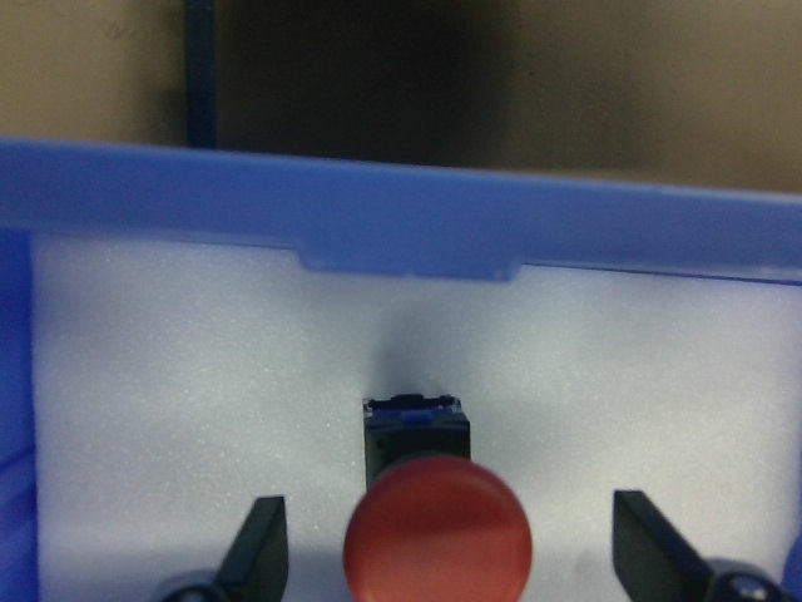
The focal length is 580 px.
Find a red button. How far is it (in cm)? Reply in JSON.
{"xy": [439, 532], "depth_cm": 13.1}
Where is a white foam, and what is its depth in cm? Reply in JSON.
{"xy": [207, 373], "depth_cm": 18.9}
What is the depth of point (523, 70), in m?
0.21
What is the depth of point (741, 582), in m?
0.10
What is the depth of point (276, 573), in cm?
13.6
